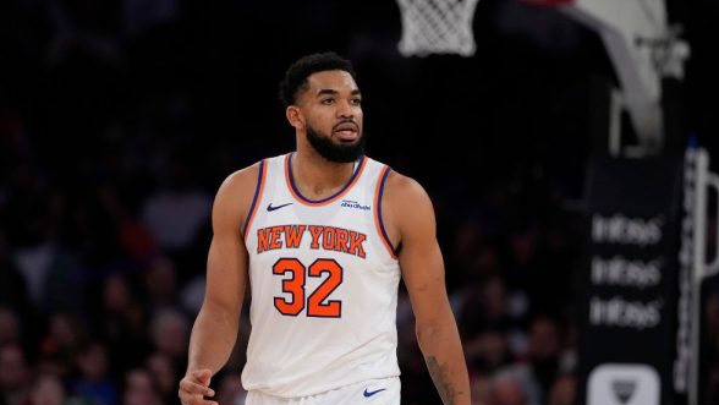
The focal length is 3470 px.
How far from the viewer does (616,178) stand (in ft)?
62.8

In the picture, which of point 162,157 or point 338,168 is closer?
point 338,168

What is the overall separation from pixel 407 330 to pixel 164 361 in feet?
7.19

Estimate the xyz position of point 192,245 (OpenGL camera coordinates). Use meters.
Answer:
(-1.29, -0.33, -26.87)

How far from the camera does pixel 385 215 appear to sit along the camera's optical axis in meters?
12.0

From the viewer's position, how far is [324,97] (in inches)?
472

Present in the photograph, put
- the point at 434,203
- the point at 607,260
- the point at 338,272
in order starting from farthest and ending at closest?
the point at 434,203
the point at 607,260
the point at 338,272

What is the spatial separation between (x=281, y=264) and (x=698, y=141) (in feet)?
50.9

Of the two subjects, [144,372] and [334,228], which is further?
[144,372]

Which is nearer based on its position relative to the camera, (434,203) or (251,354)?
(251,354)

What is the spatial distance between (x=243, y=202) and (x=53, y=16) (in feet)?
60.2

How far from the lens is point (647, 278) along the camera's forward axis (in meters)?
18.9

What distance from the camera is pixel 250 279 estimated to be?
1240 centimetres

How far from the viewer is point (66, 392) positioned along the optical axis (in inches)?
880

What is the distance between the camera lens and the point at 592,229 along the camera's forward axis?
19.0 metres

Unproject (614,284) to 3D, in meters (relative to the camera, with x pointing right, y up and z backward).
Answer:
(1.39, -0.45, -18.91)

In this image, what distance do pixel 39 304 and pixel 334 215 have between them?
546 inches

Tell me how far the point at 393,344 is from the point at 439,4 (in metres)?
4.43

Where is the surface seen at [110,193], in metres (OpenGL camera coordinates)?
(-1.97, 0.07, -27.50)

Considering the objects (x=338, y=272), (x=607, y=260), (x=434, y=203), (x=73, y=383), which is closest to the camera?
(x=338, y=272)

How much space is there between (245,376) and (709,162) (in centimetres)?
1591

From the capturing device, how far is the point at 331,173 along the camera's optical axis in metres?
12.1

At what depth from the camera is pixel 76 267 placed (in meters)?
26.2
